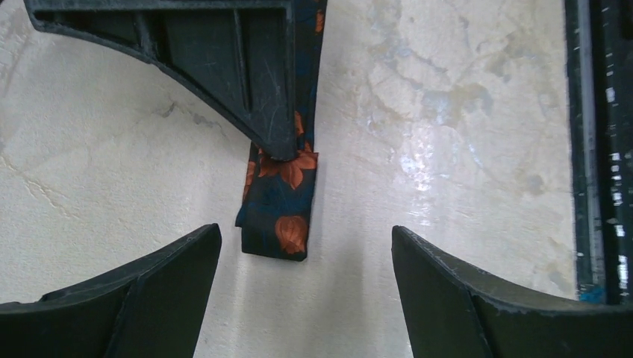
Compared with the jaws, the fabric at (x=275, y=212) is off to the left.
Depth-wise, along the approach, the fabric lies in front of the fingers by 22 millimetres.
